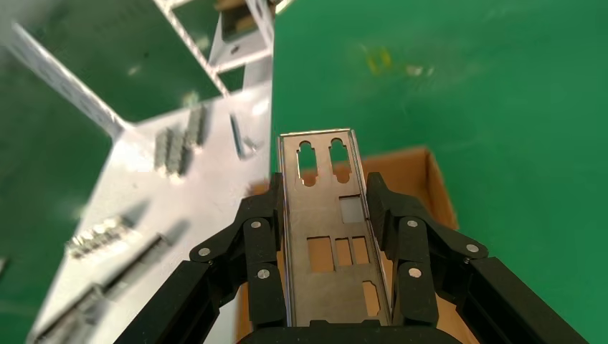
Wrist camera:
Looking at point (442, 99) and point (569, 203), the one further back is point (442, 99).
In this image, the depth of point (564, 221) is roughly 26.2 cm.
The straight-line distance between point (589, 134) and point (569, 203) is 7.7 cm.
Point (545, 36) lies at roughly 35.9 cm from the camera.
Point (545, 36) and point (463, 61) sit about 9.0 cm from each other.
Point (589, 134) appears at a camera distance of 29.1 cm.
